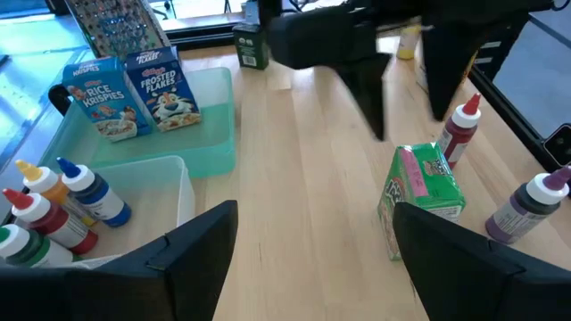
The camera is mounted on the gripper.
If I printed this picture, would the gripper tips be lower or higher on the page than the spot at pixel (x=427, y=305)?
Higher.
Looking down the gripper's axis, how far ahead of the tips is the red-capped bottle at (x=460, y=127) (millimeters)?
241 millimeters.
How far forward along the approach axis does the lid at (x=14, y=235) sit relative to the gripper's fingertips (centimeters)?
13.5 centimeters.
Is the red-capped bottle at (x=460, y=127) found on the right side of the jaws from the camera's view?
Yes.
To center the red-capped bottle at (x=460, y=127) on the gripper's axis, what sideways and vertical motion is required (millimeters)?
195 millimeters to the right, 22 millimeters down.
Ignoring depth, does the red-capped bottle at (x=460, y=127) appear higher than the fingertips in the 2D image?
Yes.
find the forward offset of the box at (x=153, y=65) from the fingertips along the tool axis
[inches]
13.0 inches.
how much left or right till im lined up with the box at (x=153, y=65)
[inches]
7.9 inches to the left.
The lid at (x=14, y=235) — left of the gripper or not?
Yes.
